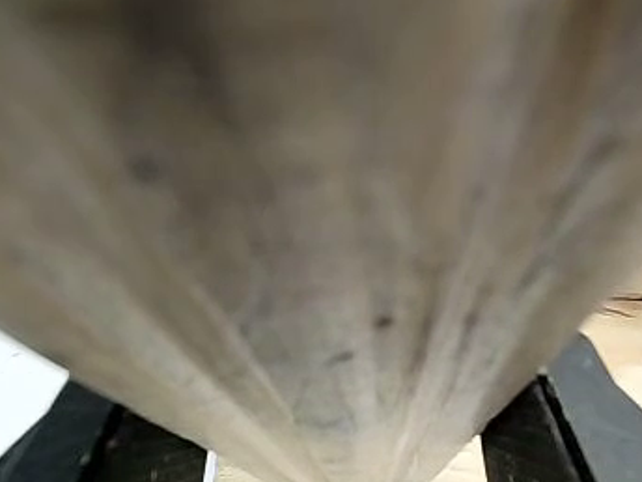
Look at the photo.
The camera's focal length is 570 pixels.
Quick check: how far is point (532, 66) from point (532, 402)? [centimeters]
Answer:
4.4 centimeters.
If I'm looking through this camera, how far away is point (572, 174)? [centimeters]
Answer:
4.4 centimeters.
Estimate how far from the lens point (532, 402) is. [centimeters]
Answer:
6.7 centimeters.
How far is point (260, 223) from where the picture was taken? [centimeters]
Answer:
4.5 centimeters.
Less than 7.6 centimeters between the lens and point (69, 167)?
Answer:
Yes.
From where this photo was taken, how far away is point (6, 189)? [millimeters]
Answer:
41 millimeters.
